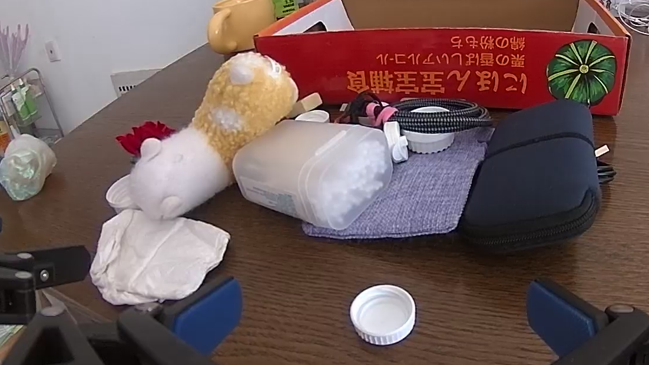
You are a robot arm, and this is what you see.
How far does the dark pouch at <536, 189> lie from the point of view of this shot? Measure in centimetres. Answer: Approx. 20.8cm
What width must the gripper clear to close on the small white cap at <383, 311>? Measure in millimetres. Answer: Approx. 30mm
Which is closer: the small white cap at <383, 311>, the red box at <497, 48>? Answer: The small white cap
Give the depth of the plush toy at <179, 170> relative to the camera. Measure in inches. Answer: Approx. 10.1in
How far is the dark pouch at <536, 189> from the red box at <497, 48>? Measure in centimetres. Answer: Approx. 16.0cm
